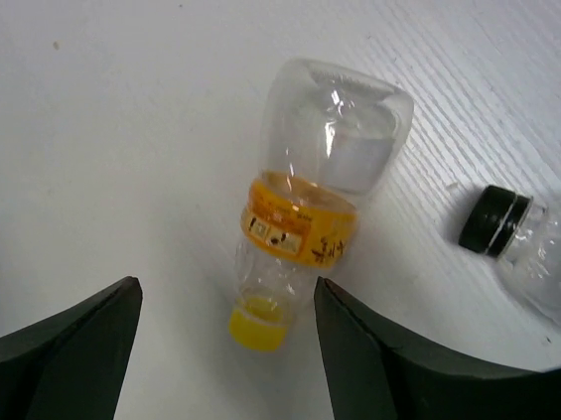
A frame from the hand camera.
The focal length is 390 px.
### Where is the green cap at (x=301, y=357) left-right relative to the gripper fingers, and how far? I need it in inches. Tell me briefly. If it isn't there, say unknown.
unknown

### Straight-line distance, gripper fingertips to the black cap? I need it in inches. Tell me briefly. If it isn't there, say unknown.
My estimate: 5.1 inches.

